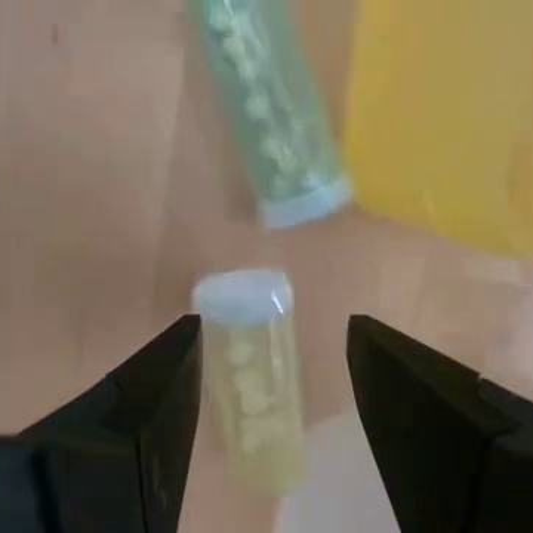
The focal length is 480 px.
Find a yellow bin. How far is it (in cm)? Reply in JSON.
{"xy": [518, 120], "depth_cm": 16.7}
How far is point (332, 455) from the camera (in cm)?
16.2
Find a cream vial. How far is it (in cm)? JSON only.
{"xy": [250, 369], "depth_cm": 13.9}
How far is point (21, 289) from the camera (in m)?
0.124
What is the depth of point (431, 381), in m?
0.077
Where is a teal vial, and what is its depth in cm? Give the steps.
Location: (267, 110)
Edge pixels: (229, 118), (318, 88)
Span in the image = √((318 − 229)² + (118 − 88)²) = 94 px
True span ≈ 2.5 cm
Distance from the camera = focal length × true span / span in the image = 480 × 2.5 / 94 = 12.8 cm
